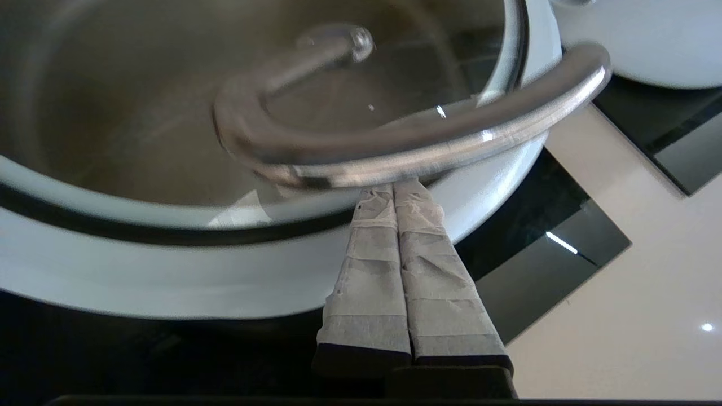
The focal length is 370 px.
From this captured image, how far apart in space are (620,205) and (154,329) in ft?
1.21

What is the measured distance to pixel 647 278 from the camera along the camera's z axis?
291mm

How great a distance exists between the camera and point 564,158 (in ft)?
1.07

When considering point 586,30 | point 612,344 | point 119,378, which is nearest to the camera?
point 119,378

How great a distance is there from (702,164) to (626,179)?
8.9 centimetres

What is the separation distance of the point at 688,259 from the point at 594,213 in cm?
8.7

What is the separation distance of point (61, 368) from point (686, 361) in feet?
1.35

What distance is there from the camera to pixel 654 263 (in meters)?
0.30

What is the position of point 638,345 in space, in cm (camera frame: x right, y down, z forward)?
(20.4, 10.1, 26.8)

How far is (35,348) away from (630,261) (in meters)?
0.41

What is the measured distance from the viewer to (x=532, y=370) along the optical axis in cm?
24.8

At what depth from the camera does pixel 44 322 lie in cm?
20.9

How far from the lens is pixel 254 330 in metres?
0.23

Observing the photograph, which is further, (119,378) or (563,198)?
(563,198)

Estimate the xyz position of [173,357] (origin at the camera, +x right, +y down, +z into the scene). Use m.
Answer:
(-0.108, 0.086, 0.211)

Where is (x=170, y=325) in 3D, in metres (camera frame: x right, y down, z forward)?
(-0.117, 0.072, 0.223)

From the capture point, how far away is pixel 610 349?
0.26 m

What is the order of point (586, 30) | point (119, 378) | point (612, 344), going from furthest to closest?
point (586, 30), point (612, 344), point (119, 378)

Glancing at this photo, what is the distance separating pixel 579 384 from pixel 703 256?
173 millimetres

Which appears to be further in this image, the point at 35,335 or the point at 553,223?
the point at 553,223

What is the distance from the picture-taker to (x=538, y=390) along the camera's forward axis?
243mm

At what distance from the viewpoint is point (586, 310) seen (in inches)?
10.71
